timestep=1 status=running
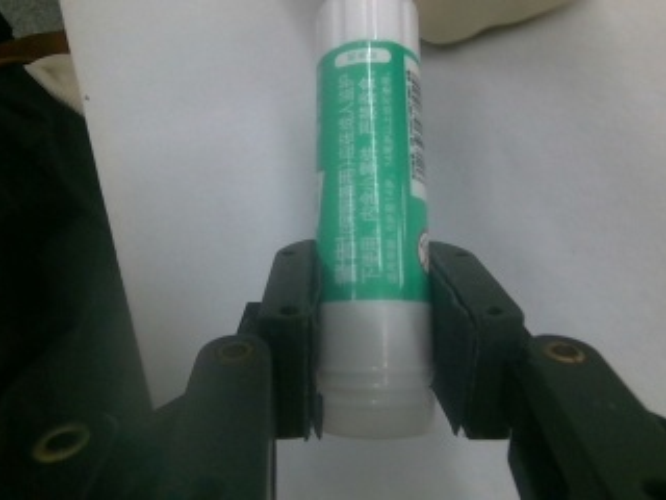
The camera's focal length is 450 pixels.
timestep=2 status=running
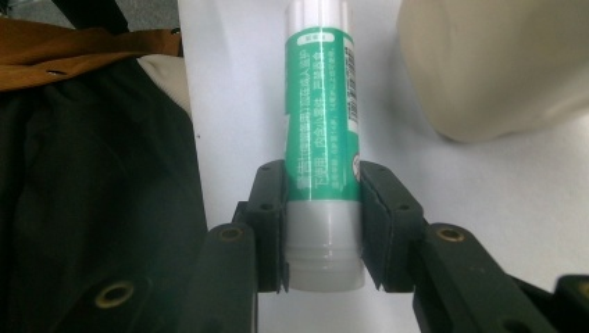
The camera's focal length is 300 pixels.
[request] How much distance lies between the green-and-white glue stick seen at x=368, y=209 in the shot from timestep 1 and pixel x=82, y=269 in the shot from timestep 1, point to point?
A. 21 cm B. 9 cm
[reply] A.
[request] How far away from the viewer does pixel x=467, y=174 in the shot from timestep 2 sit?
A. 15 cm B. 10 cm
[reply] A.
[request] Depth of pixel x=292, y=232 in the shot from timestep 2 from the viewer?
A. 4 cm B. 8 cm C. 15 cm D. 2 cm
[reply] B.
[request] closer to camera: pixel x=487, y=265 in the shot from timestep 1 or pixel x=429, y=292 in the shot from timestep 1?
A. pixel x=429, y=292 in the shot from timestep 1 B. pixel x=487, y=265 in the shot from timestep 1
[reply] A.
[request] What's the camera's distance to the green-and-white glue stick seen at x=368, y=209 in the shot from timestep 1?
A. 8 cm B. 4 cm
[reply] A.
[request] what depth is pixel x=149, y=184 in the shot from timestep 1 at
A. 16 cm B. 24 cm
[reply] A.
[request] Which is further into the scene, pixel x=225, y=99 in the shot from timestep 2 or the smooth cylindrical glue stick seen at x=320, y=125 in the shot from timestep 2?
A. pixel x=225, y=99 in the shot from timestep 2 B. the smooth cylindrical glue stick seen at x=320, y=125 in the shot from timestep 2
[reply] A.
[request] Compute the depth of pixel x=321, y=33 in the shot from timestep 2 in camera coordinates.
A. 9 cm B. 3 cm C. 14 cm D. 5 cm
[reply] A.
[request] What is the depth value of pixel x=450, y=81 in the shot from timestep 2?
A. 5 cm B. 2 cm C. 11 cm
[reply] C.
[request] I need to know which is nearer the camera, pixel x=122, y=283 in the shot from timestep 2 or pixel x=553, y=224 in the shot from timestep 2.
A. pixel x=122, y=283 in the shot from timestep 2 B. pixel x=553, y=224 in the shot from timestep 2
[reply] A.
